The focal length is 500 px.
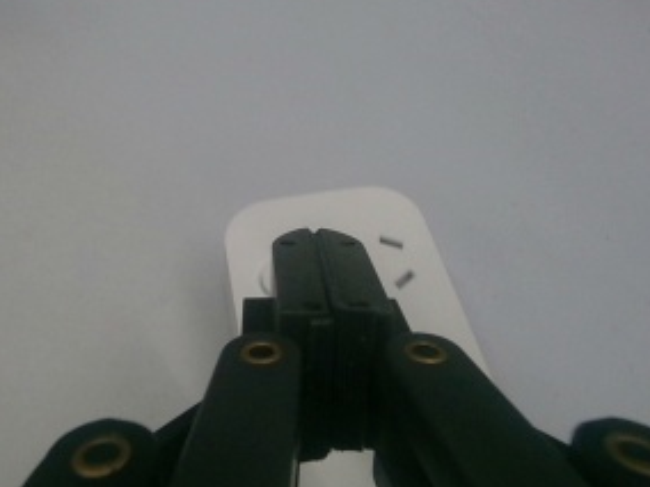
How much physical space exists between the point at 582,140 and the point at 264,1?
0.19 metres

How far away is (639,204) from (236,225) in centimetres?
18.0

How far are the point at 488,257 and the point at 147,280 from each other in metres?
0.13

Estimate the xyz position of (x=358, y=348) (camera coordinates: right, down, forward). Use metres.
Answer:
(0.005, 0.016, 0.075)

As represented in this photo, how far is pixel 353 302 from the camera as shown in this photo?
7.6cm

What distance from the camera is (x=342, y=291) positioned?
79mm

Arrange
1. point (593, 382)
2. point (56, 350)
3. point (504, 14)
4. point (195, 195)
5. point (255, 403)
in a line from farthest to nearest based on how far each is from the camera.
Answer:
point (504, 14) → point (195, 195) → point (593, 382) → point (56, 350) → point (255, 403)

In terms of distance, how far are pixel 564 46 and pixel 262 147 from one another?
0.19 metres

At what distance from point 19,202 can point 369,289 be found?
17.5 cm

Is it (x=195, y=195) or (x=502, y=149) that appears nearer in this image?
(x=195, y=195)

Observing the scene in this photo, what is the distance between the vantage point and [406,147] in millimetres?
236

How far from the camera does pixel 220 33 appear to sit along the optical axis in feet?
0.88

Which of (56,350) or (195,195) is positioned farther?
(195,195)

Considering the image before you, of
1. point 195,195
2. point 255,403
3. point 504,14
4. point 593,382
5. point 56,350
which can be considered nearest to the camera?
point 255,403

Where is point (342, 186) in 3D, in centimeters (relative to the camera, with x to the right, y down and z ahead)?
(0.7, -2.5, 21.8)

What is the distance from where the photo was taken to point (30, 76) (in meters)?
0.23

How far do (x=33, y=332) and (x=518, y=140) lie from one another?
225 millimetres

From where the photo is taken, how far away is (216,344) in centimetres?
17.2

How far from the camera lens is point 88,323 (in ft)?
0.55

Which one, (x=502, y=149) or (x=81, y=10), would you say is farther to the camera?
(x=81, y=10)

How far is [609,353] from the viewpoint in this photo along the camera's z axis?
192 millimetres

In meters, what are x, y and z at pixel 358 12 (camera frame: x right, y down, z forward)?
(0.019, -0.135, 0.293)

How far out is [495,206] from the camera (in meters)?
0.22
